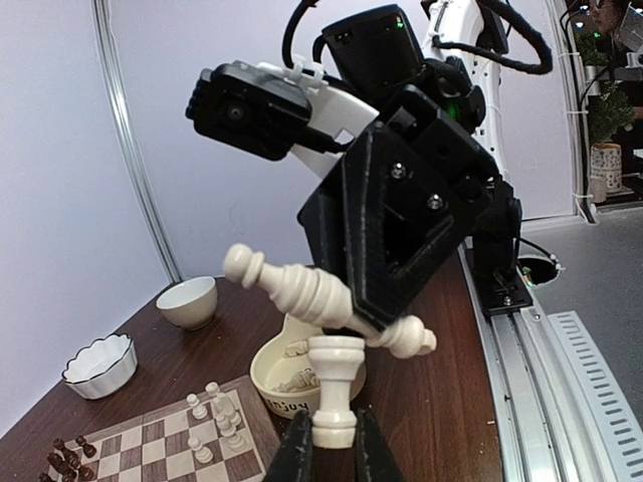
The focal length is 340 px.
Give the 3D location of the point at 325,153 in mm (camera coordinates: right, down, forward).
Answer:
(-3, -50, 169)

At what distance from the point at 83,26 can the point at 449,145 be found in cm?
101.4

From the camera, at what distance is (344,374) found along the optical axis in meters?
0.088

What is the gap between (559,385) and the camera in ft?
0.837

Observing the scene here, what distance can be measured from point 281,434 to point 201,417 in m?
0.088

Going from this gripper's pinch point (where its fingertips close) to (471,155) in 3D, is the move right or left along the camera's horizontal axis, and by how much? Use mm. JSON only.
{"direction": "right", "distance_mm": 64}

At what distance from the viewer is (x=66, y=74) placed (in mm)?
572

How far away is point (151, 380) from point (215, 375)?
116 millimetres

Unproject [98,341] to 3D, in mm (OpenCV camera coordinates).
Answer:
(-415, 162, 494)

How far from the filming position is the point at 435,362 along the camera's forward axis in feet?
1.147

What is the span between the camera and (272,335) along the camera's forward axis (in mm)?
486

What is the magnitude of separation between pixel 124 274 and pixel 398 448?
2.412 ft

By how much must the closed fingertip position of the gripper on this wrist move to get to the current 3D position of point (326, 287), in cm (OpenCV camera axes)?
(-0.3, -4.2, 0.7)

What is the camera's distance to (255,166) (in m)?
0.722

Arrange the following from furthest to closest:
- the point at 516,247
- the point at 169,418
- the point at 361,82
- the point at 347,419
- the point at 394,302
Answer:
the point at 516,247 > the point at 169,418 > the point at 361,82 > the point at 394,302 > the point at 347,419

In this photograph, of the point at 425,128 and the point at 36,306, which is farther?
the point at 36,306

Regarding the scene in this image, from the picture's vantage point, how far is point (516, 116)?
0.555m

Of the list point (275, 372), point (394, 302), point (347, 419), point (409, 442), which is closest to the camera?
point (347, 419)

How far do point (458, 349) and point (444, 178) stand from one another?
269 millimetres

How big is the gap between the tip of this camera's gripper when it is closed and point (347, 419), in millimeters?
13

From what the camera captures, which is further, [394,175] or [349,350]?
[394,175]

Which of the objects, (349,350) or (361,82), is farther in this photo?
(361,82)

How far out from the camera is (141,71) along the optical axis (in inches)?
27.28

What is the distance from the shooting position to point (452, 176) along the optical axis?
149 mm

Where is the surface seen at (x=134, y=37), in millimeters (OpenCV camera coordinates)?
(-513, -557, 659)

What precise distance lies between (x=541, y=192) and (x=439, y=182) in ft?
1.966

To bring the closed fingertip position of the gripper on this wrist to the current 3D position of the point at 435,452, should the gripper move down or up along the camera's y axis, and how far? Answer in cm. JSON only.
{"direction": "down", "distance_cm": 11.7}
